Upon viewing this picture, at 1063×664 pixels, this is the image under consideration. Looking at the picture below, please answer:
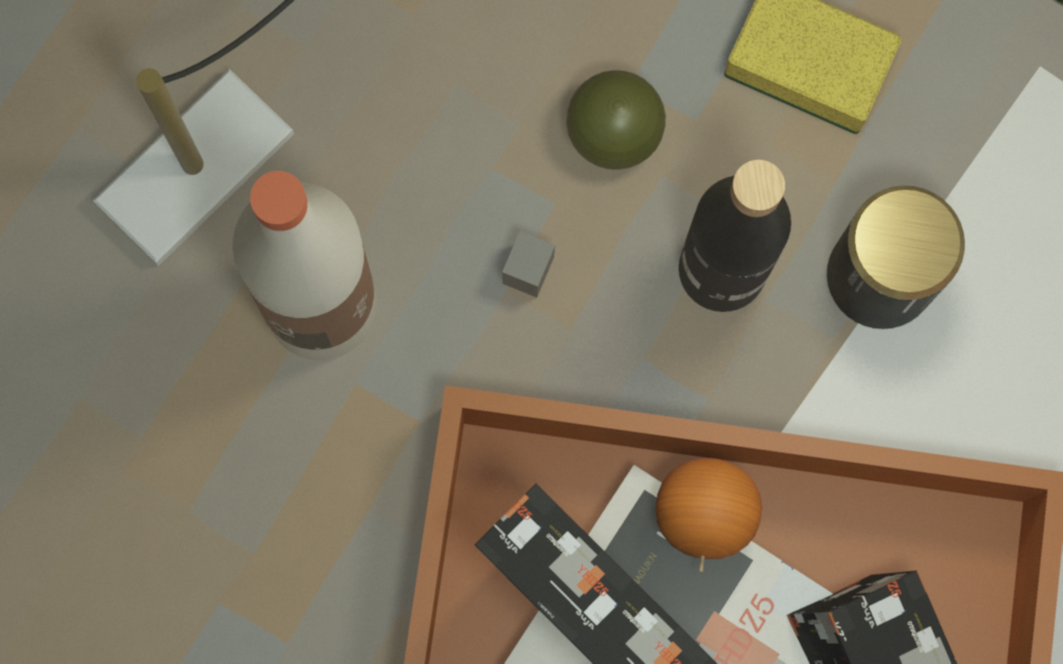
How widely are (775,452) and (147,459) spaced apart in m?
0.416

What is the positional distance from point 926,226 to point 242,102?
1.530 feet

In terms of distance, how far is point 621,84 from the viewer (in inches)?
60.31

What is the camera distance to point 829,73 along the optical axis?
156.2 cm

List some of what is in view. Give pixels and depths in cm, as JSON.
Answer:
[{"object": "can", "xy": [895, 256], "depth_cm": 146.3}, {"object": "sponge", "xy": [814, 59], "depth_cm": 156.3}]

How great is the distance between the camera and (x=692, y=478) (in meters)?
1.449

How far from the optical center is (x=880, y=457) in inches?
58.09

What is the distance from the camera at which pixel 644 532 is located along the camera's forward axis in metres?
1.503

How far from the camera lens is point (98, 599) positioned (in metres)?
1.529

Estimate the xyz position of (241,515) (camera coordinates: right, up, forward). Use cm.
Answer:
(-19.2, -12.2, 154.0)

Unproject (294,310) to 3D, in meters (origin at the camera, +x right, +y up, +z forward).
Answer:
(-0.142, 0.013, 1.388)

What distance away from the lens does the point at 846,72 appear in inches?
61.49

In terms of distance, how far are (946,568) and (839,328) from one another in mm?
175

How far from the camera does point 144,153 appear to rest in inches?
61.77

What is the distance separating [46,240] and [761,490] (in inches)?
20.09
